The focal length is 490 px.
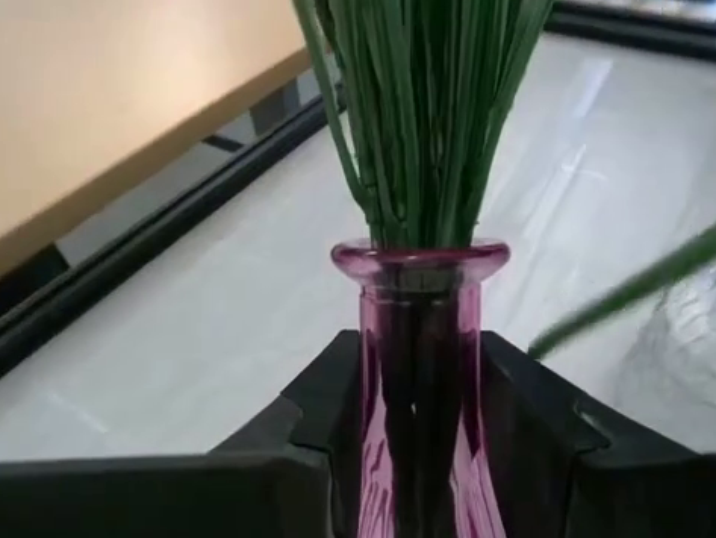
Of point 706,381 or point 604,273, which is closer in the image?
point 706,381

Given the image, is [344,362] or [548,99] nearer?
[344,362]

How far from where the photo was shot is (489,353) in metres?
0.092

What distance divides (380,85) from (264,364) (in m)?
0.245

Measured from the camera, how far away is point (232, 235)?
0.393 meters

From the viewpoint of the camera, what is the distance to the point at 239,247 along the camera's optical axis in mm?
382

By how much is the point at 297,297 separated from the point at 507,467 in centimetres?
27.2

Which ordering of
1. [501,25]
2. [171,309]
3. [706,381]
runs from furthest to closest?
1. [171,309]
2. [706,381]
3. [501,25]

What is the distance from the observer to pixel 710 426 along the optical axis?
189mm

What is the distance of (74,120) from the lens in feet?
1.412

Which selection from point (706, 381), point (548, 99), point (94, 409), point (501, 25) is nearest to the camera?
point (501, 25)

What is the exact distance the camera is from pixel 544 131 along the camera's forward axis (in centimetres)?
47.4

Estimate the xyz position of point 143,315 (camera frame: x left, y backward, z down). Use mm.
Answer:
(146, -338, 32)

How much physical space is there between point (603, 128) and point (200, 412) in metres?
0.437

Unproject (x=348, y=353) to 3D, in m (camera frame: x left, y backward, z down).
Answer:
(0.002, -0.093, 0.016)

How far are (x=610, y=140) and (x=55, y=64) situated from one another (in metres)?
0.562

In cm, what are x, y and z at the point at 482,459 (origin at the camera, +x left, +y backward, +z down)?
(-2.4, -9.5, 3.7)

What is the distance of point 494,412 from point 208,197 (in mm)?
351

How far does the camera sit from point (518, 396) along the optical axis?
75mm

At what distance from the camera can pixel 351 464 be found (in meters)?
0.073

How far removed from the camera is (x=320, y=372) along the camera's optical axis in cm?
8.5

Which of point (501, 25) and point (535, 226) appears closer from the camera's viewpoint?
point (501, 25)

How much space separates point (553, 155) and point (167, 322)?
13.99 inches
